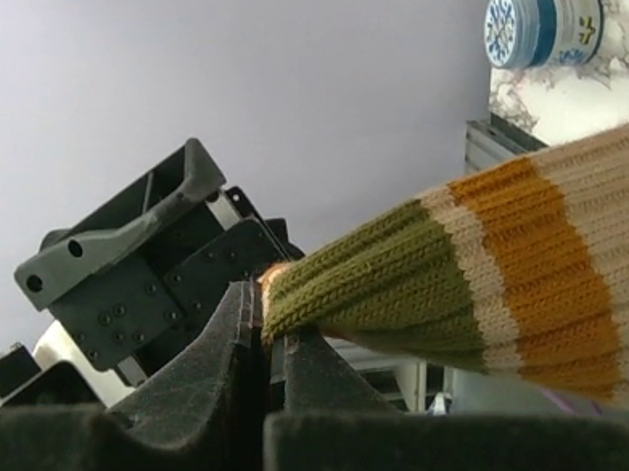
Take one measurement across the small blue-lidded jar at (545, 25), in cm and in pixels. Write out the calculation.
Real size ~ 9.0 cm
Endpoints: (484, 29), (603, 22)
Apparent size = sqrt((603 - 484)**2 + (29 - 22)**2) = 119 px
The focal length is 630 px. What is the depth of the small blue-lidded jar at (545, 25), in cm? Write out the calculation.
Depth = focal length * real size / apparent size = 630 * 9.0 / 119 = 47.6 cm
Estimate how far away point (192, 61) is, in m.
0.708
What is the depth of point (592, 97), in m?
0.508
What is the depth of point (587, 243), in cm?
12.4
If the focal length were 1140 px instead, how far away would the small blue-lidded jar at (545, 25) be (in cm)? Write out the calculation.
Depth = focal length * real size / apparent size = 1140 * 9.0 / 119 = 86.2 cm
